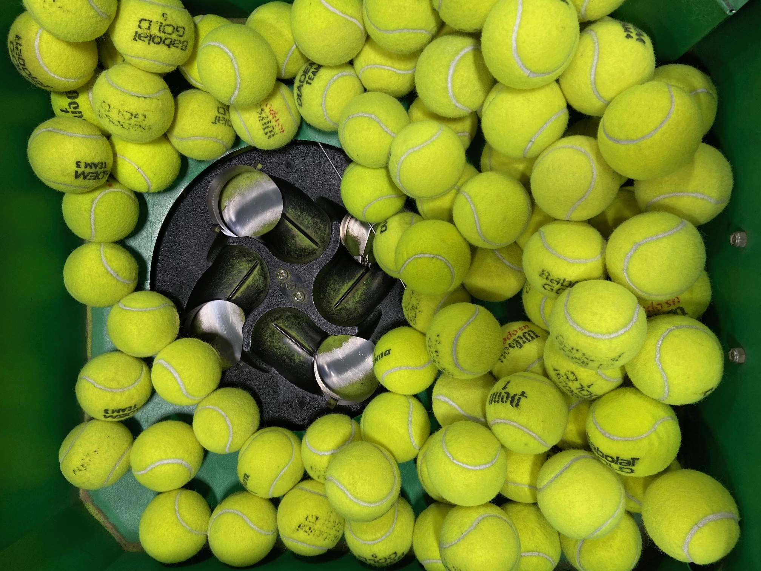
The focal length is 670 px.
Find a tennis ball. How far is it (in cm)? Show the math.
Location: (650, 131)
Endpoints: (603, 156), (697, 106)
Apparent size = sqrt((697 - 603)^2 + (156 - 106)^2) = 106 px
True size: about 6.7 cm
Distance = focal length * true size / apparent size = 670 * 6.7 / 106 = 42.3 cm
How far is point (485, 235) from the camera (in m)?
0.49
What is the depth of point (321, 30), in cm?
49.0
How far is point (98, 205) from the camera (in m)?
0.54
